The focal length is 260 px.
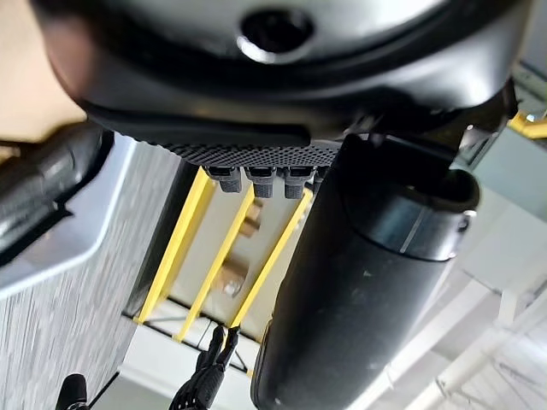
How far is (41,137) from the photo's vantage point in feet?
1.221

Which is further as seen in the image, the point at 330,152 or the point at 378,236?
the point at 330,152

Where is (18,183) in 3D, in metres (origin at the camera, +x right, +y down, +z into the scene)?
(-0.363, -0.049, 0.347)

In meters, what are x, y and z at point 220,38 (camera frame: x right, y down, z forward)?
(-0.010, -0.029, 0.041)

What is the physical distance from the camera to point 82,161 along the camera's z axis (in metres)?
0.425

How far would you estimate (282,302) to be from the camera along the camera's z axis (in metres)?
0.075

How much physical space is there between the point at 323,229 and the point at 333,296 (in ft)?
0.055

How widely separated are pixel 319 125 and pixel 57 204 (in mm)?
530

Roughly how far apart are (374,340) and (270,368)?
1.50 inches

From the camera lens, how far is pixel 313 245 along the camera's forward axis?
0.209 feet

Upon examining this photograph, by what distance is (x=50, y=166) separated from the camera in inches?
14.79

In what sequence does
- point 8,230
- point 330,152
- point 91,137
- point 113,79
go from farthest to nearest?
point 91,137 > point 8,230 > point 330,152 > point 113,79

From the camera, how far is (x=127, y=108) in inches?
2.13

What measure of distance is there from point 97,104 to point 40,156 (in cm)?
44.6

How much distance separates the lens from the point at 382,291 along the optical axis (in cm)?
6.1

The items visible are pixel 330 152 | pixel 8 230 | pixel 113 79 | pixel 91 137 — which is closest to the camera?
pixel 113 79

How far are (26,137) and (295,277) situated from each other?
0.476 m

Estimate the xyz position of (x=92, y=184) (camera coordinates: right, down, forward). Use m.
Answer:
(-0.376, -0.066, 0.504)

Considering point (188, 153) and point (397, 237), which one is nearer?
point (397, 237)

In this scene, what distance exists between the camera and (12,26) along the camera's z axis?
0.277 meters

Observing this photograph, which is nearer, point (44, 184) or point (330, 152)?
point (330, 152)

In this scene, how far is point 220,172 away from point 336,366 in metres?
0.099

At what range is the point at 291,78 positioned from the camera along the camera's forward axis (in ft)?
0.150
